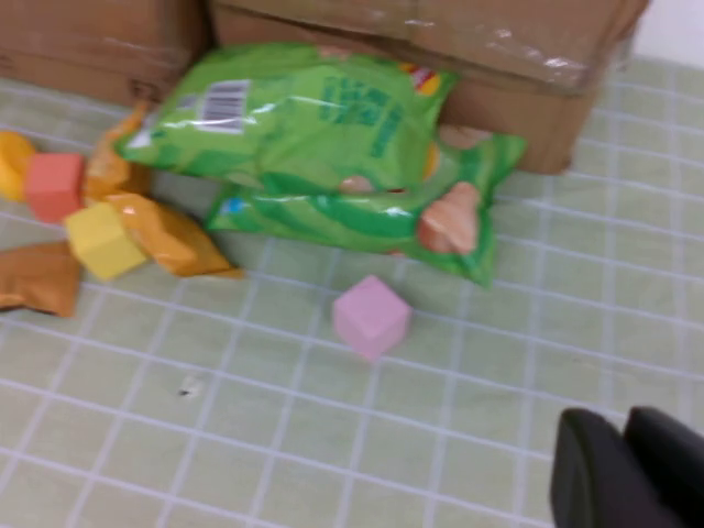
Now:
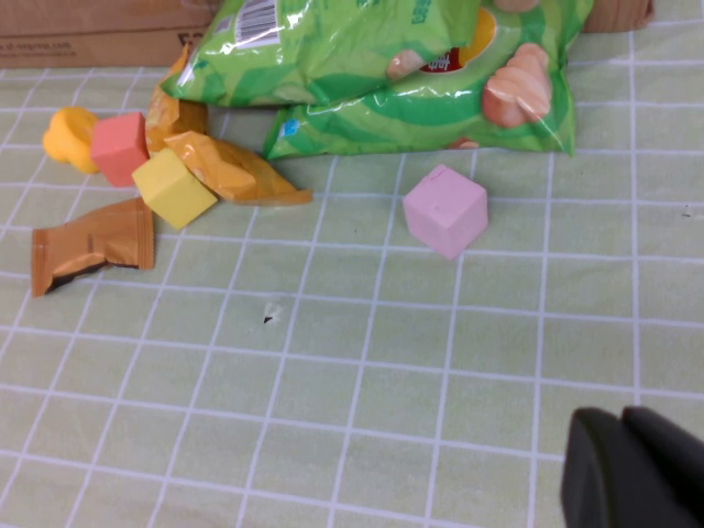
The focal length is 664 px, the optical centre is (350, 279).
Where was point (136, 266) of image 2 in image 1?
[54, 313]
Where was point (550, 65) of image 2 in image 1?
[479, 203]
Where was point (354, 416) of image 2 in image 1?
[258, 507]
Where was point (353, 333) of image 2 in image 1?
[267, 422]
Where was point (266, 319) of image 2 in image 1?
[183, 393]
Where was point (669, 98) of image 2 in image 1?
[573, 246]
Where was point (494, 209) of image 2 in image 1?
[414, 322]
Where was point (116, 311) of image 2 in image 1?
[24, 358]
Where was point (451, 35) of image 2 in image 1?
[403, 176]
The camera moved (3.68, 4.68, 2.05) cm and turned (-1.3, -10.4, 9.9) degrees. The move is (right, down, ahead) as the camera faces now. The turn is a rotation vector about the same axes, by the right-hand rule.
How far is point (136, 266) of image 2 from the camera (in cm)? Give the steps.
Match in image 1: (54, 313)
Lens distortion: small
Without the rotation = (54, 313) rotated by (1.3, 10.4, -9.9) degrees = (197, 334)
Disparity in y = 334 − 266 = 68 px
Pixels from centre = 334 − 279 = 55 px
Depth = (focal length × move down − pixels from centre × move ahead) / disparity = (664 × 4.68 − 55 × 2.05) / 68 = (3107.52 − 112.75) / 68 = 2994.77 / 68 = 44.0 cm
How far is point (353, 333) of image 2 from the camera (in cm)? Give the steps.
Match in image 1: (267, 422)
Lens distortion: small
Without the rotation = (267, 422) rotated by (1.3, 10.4, -9.9) degrees = (412, 408)
Disparity in y = 408 − 333 = 75 px
Pixels from centre = 408 − 279 = 129 px
Depth = (focal length × move down − pixels from centre × move ahead) / disparity = (664 × 4.68 − 129 × 2.05) / 75 = (3107.52 − 264.45) / 75 = 2843.07 / 75 = 37.9 cm
